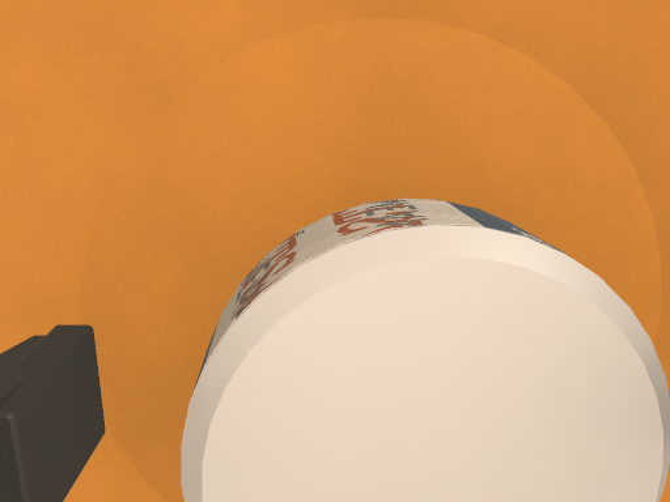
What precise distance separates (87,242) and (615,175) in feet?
0.36

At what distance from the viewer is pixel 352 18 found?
0.12m

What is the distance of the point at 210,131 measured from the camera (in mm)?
121

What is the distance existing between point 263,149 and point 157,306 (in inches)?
1.54

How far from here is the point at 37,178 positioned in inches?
4.61

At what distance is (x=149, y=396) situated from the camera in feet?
0.44

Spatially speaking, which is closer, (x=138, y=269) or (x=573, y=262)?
(x=573, y=262)

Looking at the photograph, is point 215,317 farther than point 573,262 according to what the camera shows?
Yes

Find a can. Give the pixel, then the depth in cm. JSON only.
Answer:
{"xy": [425, 371], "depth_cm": 9.8}

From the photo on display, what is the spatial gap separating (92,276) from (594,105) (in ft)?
0.35

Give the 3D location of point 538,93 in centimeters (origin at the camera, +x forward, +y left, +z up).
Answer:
(12.4, -4.0, 3.1)

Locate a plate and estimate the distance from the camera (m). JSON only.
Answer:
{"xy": [288, 140], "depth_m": 0.123}

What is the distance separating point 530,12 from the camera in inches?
4.63

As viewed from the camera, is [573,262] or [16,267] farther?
[16,267]

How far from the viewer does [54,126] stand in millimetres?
115

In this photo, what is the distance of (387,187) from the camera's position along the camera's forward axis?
12.6 cm

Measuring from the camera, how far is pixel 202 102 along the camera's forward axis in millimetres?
120

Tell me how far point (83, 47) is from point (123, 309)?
5.1 centimetres

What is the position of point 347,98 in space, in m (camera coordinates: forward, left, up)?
(0.122, -0.002, 0.030)
